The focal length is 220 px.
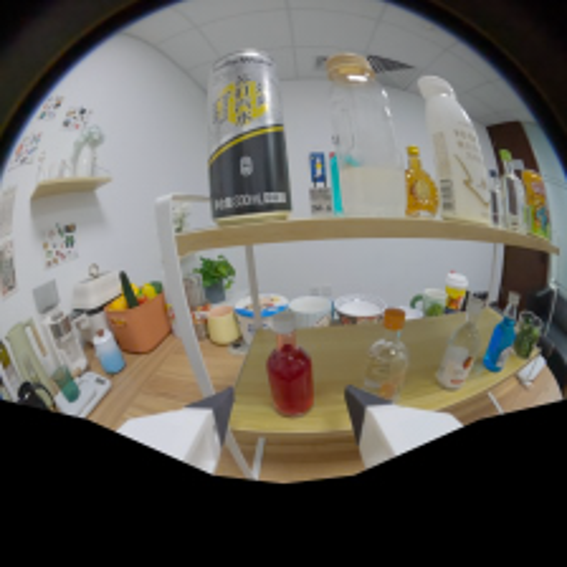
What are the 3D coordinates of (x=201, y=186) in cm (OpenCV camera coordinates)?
(-72.7, -87.5, 171.8)

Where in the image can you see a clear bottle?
(386, 360)

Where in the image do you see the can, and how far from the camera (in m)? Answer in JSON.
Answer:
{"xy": [249, 135], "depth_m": 0.107}

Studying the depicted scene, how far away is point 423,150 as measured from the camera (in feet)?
5.05

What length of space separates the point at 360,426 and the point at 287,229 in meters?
0.11

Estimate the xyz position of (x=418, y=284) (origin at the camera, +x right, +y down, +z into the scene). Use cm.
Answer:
(138.0, -0.3, 196.0)

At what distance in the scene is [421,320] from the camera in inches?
12.65

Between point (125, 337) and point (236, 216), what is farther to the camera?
point (125, 337)

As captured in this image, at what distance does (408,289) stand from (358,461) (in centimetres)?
210.9

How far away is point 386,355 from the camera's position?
0.15 metres

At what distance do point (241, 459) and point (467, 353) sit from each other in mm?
260

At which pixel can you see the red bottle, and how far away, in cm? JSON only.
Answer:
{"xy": [289, 378], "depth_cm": 15.9}

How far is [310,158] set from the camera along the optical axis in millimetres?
1684

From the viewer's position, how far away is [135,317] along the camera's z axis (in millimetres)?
499

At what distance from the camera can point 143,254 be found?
102.6cm

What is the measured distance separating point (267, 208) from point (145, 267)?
3.922 ft

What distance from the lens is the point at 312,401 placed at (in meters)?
0.18

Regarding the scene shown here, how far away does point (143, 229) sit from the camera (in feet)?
3.32

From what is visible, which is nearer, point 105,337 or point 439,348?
point 439,348

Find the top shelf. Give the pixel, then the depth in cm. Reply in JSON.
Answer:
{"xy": [368, 231], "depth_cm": 10.7}

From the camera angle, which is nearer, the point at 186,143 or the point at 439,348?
the point at 439,348
